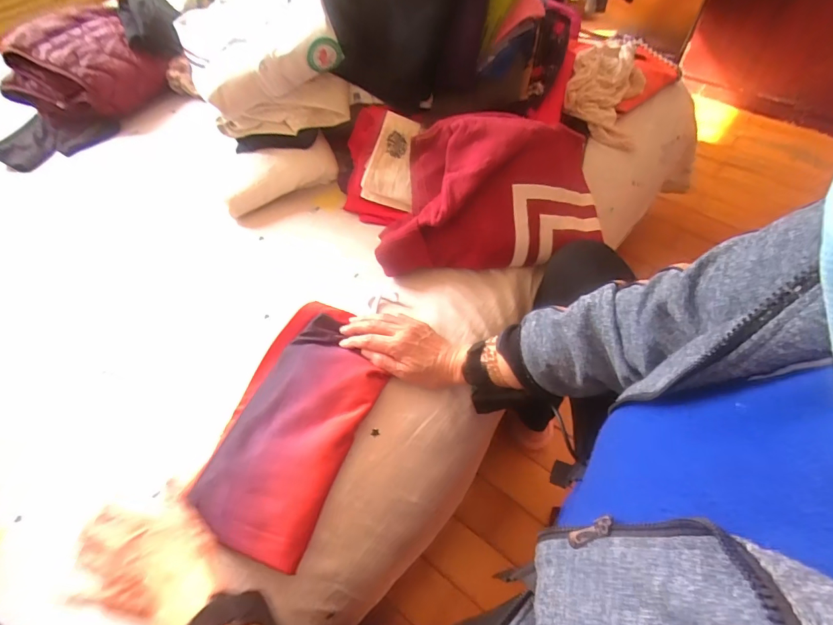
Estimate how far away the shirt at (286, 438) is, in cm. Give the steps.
Opposite edges: (349, 313), (233, 551)
Physical size ≈ 31.6 cm
Size in pixels = √((349 - 233)² + (551 - 313)²) = 265 px
Focal length ≈ 440 px
Distance from the camera = focal length · physical size / size in pixels = 440 · 31.6 / 265 = 52.5 cm
